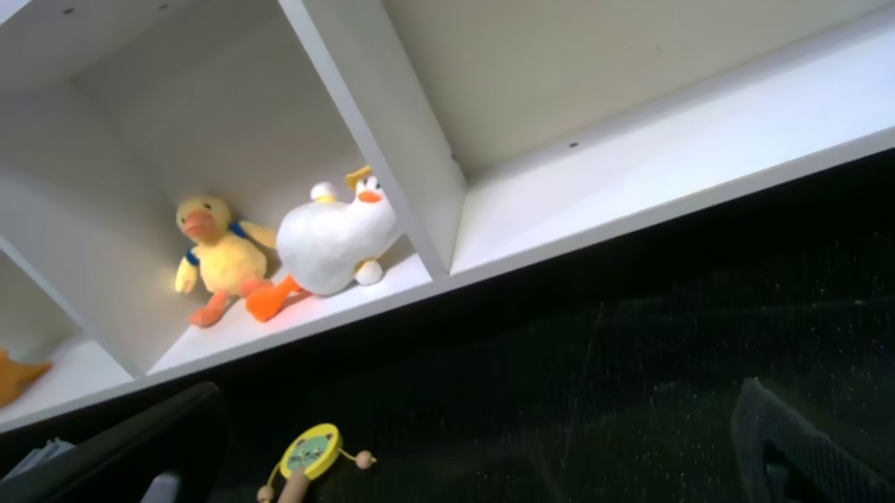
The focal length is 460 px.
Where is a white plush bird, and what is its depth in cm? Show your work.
Location: (337, 235)
Endpoints: (301, 205), (333, 292)
Size in pixels = √((333 − 301)² + (292 − 205)²) = 93 px
Real size ≈ 7.4 cm
Depth = focal length × real size / size in pixels = 460 × 7.4 / 93 = 36.6 cm
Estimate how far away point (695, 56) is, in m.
0.413
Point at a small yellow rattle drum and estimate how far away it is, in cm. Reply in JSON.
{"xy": [315, 449], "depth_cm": 35.0}
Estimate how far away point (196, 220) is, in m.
0.452
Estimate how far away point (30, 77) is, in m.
0.387
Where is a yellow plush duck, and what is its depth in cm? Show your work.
Location: (225, 259)
Endpoints: (224, 312), (226, 205)
Size in pixels = √((226 − 224)² + (312 − 205)²) = 107 px
Real size ≈ 11.2 cm
Depth = focal length × real size / size in pixels = 460 × 11.2 / 107 = 48.1 cm
